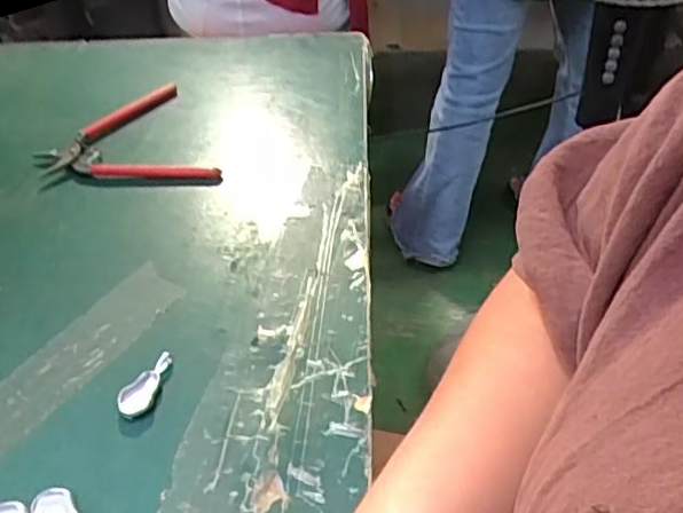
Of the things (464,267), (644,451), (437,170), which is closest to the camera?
(644,451)

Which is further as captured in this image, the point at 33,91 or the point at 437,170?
the point at 437,170

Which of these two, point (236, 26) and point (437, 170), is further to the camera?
point (437, 170)

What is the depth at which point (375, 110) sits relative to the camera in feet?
6.13

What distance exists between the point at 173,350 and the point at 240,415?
63 millimetres

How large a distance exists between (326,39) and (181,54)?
140 millimetres

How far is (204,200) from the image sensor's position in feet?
1.61

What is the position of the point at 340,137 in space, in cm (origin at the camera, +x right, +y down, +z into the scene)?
(0.0, -9.4, 54.2)

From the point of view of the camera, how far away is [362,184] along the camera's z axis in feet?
1.65

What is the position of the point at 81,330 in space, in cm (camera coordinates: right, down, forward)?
(-15.3, 4.3, 40.3)

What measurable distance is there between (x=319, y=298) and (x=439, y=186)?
0.99 metres

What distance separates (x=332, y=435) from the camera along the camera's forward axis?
343mm

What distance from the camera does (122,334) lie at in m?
0.40

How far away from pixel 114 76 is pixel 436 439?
1.604 feet

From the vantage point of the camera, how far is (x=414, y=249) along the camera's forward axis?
1501mm

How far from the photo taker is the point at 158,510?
31.7 centimetres

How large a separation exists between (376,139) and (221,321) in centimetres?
159.4

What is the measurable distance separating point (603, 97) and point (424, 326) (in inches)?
24.80

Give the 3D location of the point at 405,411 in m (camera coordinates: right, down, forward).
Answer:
(0.119, 0.291, 1.283)

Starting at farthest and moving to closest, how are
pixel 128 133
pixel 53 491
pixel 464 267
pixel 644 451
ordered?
pixel 464 267 > pixel 128 133 > pixel 53 491 > pixel 644 451

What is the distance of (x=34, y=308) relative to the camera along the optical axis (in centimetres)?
42.1

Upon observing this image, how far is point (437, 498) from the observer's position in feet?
0.79

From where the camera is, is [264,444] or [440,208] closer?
[264,444]
